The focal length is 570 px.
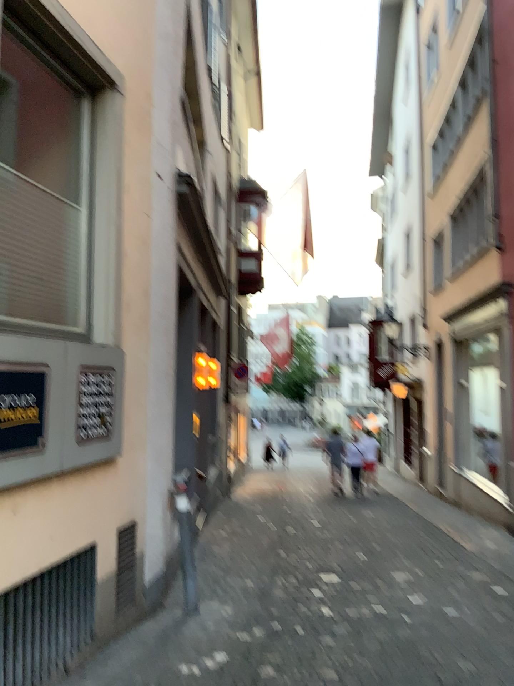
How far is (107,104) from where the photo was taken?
3.83 metres

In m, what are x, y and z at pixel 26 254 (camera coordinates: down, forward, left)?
(-0.44, 3.11, 1.25)

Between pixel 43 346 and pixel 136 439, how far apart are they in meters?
1.31

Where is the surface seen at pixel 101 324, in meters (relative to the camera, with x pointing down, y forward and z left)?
(-0.07, 3.66, 0.99)

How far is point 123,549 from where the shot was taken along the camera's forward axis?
12.6 ft

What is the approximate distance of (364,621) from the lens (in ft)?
13.8

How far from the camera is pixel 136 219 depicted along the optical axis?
413 cm

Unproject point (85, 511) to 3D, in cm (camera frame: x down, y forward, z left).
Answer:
(103, 333, 99)

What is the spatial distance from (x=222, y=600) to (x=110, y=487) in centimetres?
164

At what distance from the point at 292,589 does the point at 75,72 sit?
4247 mm

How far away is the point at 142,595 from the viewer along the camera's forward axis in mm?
4074

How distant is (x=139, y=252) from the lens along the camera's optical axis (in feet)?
13.7

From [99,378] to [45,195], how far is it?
110 cm

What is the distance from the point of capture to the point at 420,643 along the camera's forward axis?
12.6 feet

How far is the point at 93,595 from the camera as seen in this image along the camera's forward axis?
11.2 feet

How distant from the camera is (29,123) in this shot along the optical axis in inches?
152

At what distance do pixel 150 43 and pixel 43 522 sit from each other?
11.4 ft
